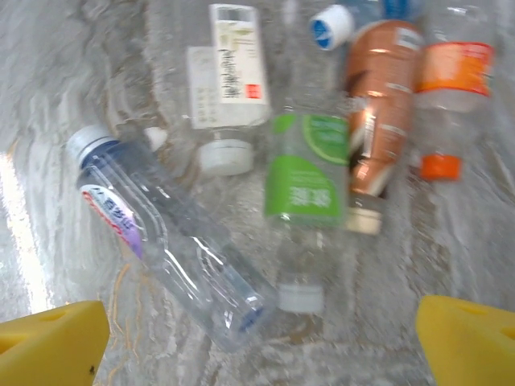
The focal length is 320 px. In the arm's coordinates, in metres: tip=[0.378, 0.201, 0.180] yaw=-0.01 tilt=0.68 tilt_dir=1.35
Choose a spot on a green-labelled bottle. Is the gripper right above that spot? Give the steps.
Green-labelled bottle: pixel (306, 189)
Going straight down, the gripper lands at: (228, 282)
Offset right in the picture: about 0.048 m
Offset up in the picture: about 0.062 m
Picture right, in the arm's axes = (cos(yaw), sin(yaw)) = (cos(-0.01), sin(-0.01)) = (1.000, -0.010)
Picture up, in the arm's axes = (-sin(yaw), cos(yaw)) = (0.010, 1.000)
Move = offset right * picture right + offset up * picture up = 0.048 * (1.000, -0.010) + 0.062 * (0.010, 1.000) = (0.049, 0.062) m
Target = tip + move = (0.378, 0.201) + (0.049, 0.062) = (0.427, 0.263) m
Distance to move = sqrt(0.049^2 + 0.062^2) = 0.079 m
Lined up (within 0.02 m)? 0.079 >= 0.02, so no
